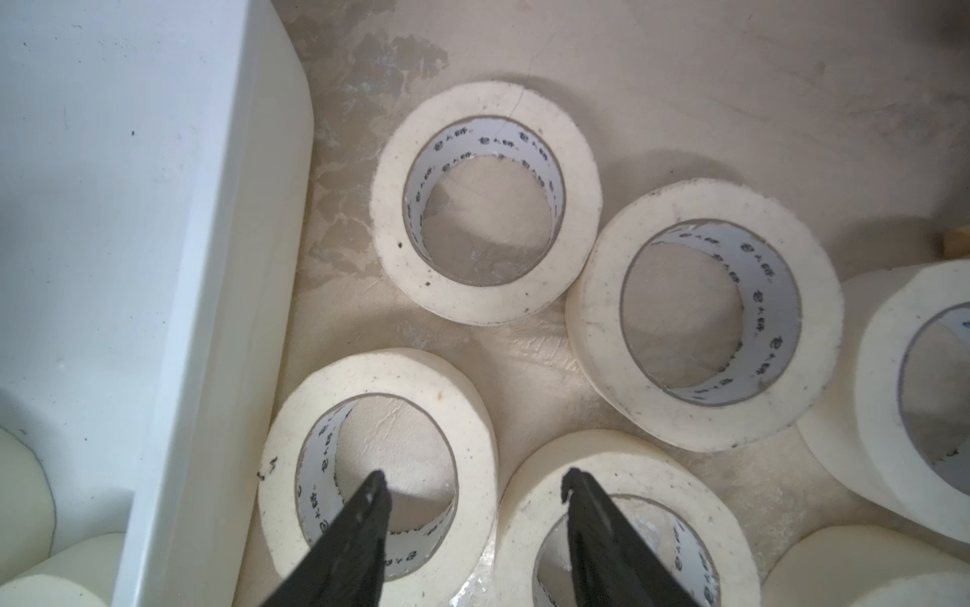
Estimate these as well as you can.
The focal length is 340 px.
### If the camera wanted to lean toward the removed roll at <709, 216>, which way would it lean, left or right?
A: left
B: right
B

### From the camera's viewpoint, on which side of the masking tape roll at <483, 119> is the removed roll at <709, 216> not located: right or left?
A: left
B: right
A

